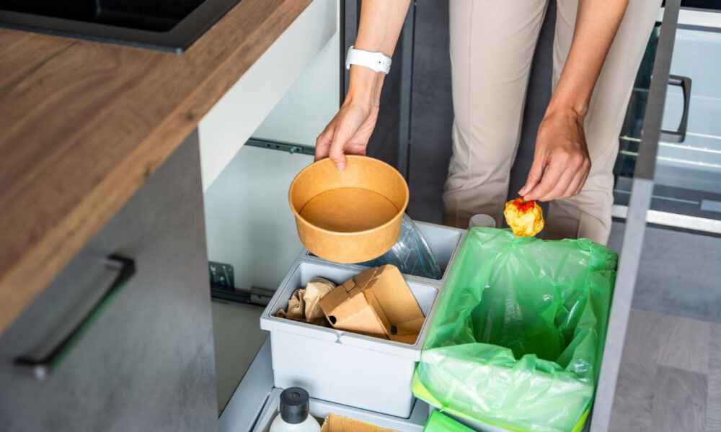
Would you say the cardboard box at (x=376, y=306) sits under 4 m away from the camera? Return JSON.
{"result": true}

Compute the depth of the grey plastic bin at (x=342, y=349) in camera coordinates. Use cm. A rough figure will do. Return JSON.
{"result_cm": 149}

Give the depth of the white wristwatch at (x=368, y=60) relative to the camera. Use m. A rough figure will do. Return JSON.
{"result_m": 1.66}

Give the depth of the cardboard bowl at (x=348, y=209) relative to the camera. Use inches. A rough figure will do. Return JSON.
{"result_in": 62}

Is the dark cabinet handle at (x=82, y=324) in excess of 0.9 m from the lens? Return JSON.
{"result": true}

